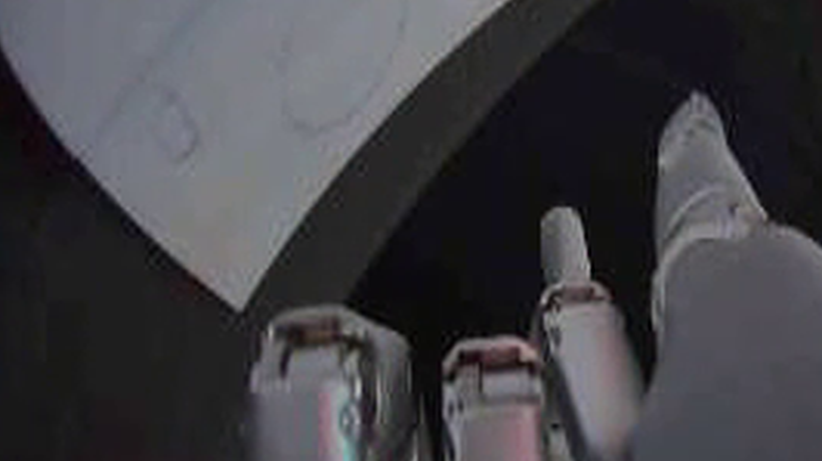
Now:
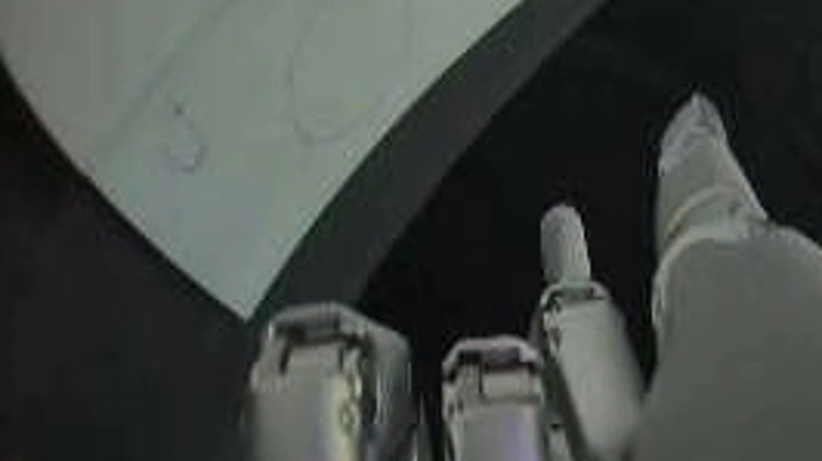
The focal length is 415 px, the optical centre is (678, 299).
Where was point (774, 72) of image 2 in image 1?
[773, 70]
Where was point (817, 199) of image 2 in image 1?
[815, 198]
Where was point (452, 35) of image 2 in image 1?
[448, 26]
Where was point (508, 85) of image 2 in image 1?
[505, 78]
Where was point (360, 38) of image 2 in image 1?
[354, 26]
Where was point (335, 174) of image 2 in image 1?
[329, 164]
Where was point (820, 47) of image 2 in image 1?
[820, 46]
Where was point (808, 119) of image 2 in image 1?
[807, 117]
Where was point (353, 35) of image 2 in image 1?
[348, 23]
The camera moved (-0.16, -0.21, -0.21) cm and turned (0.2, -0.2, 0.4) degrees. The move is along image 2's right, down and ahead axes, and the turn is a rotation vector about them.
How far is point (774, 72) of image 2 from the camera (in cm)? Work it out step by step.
Same point in image 1: (773, 70)
Lens distortion: too large to triangulate
Estimated depth ≈ 95.2 cm
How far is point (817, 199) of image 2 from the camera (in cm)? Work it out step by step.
Same point in image 1: (815, 198)
Lens distortion: too large to triangulate
Estimated depth ≈ 88.6 cm
